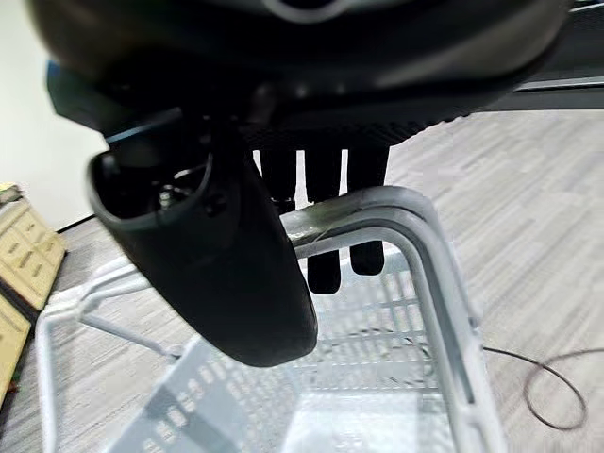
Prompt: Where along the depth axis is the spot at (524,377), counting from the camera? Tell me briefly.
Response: The spot at (524,377) sits 24.7 in from the camera.

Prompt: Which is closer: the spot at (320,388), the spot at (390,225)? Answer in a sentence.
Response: Checking the spot at (320,388) against the spot at (390,225), the one with less depth is the spot at (390,225).

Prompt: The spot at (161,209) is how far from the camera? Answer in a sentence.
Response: Looking through the camera, the spot at (161,209) is about 2.0 in away.

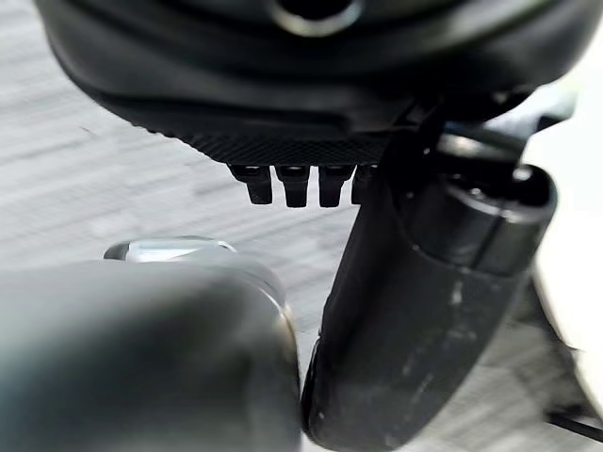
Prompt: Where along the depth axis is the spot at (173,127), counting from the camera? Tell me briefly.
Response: The spot at (173,127) sits 2.5 in from the camera.

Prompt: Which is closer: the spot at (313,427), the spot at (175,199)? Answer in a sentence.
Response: Checking the spot at (313,427) against the spot at (175,199), the one with less depth is the spot at (313,427).

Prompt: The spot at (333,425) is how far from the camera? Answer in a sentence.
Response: Looking through the camera, the spot at (333,425) is about 3.3 in away.

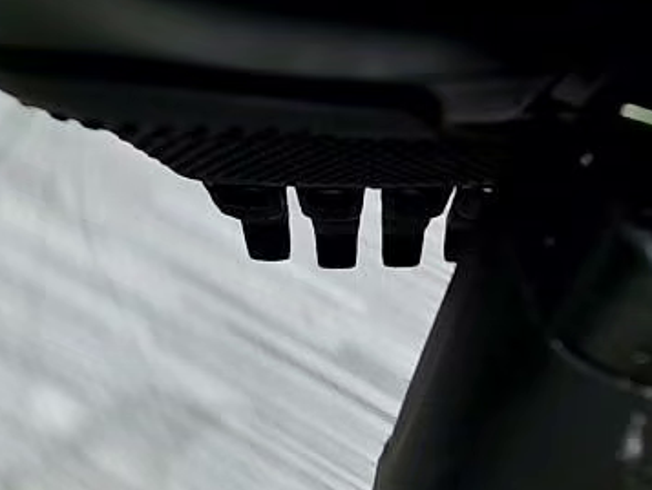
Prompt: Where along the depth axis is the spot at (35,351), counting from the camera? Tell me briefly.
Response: The spot at (35,351) sits 26.9 in from the camera.

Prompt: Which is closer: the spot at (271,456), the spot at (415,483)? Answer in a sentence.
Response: Checking the spot at (271,456) against the spot at (415,483), the one with less depth is the spot at (415,483).

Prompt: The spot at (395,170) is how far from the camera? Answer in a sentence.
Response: Looking through the camera, the spot at (395,170) is about 3.1 in away.

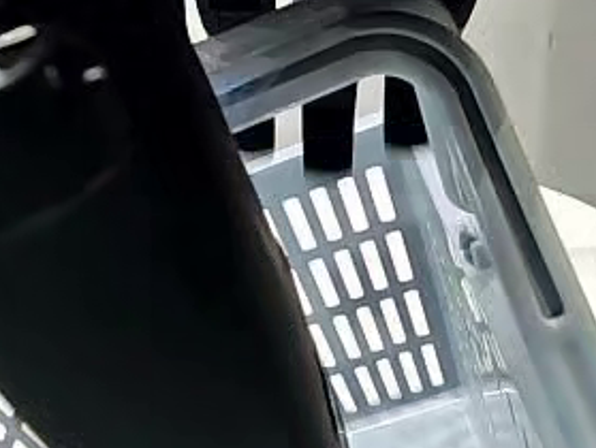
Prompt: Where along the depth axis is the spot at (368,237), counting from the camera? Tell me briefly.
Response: The spot at (368,237) sits 12.7 in from the camera.

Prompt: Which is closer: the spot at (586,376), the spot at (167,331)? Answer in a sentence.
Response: Checking the spot at (586,376) against the spot at (167,331), the one with less depth is the spot at (167,331).

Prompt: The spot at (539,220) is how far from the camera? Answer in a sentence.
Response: Looking through the camera, the spot at (539,220) is about 4.7 in away.

